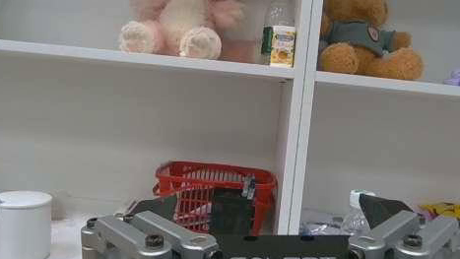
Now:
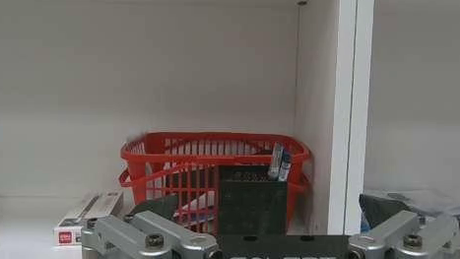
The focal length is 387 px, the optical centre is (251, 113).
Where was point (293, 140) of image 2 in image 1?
[269, 173]
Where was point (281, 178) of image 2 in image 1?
[248, 198]
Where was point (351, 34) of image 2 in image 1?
[298, 115]
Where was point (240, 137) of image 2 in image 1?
[235, 168]
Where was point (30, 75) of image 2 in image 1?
[97, 115]
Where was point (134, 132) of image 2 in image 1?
[164, 160]
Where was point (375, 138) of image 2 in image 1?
[332, 177]
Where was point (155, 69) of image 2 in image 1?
[180, 117]
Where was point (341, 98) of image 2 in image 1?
[290, 152]
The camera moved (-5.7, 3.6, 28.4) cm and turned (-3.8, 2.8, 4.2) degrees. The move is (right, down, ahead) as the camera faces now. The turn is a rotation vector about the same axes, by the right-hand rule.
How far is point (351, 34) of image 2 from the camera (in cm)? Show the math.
In image 1: (298, 115)
Lens distortion: small
Without the rotation = (298, 115) rotated by (3.8, -2.8, -4.2) degrees = (278, 87)
Parallax in x = 278 - 351 = -73 px
Pixels from centre = 278 - 251 = 27 px
Depth = (focal length * move right - pixels from centre * move ahead) / parallax = (387 * (-5.7) - 27 * 28.4) / (-73) = (-2205.9 - 766.8) / (-73) = -2972.7 / (-73) = 40.7 cm
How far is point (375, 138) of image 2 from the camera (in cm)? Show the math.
In image 1: (332, 177)
Lens distortion: small
Without the rotation = (332, 177) rotated by (3.8, -2.8, -4.2) degrees = (315, 145)
Parallax in x = 315 - 375 = -60 px
Pixels from centre = 315 - 251 = 64 px
Depth = (focal length * move right - pixels from centre * move ahead) / parallax = (387 * (-5.7) - 64 * 28.4) / (-60) = (-2205.9 - 1817.6) / (-60) = -4023.5 / (-60) = 67.1 cm
